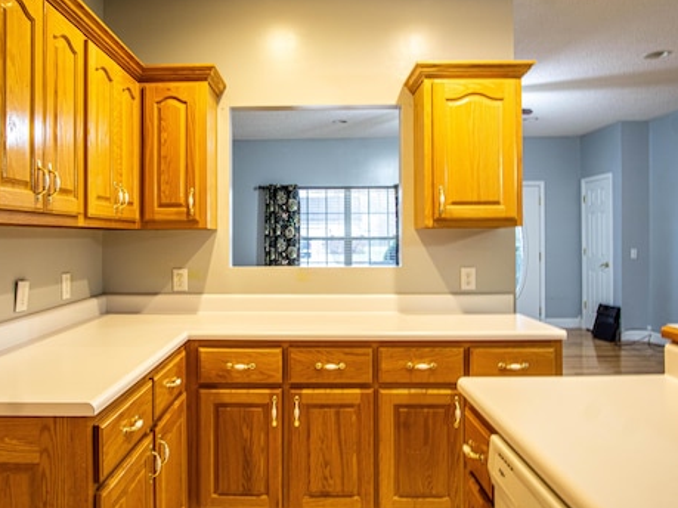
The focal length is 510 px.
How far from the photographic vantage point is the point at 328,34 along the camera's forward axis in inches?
104

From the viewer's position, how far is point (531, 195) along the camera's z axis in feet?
22.5

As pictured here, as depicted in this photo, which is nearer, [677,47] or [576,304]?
[677,47]

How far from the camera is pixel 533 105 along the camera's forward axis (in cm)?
517

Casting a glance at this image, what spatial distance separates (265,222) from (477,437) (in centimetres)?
540

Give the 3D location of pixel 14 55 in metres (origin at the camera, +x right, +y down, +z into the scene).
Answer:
(-0.89, -0.54, 1.28)

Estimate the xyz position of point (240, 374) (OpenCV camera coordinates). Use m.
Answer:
(-0.41, 0.50, 2.08)

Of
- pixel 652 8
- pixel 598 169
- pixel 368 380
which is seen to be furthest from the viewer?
pixel 598 169

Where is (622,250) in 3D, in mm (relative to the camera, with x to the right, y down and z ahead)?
(3208, -51, 6107)

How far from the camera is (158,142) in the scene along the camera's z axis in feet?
7.47

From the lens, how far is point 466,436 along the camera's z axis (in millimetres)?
1404

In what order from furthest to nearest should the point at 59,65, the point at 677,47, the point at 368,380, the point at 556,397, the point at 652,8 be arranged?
the point at 677,47 → the point at 652,8 → the point at 368,380 → the point at 59,65 → the point at 556,397

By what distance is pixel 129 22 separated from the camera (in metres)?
2.59

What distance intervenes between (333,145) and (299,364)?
4793mm

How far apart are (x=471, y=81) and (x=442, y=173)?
438 mm

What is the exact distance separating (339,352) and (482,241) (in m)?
1.06

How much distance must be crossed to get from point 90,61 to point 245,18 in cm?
111

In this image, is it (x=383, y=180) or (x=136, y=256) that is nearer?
(x=136, y=256)

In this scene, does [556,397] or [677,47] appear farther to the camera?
[677,47]

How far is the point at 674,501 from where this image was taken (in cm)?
78

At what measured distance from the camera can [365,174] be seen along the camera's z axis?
6531 mm

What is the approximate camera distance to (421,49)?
8.76 feet

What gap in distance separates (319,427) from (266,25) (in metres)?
2.01
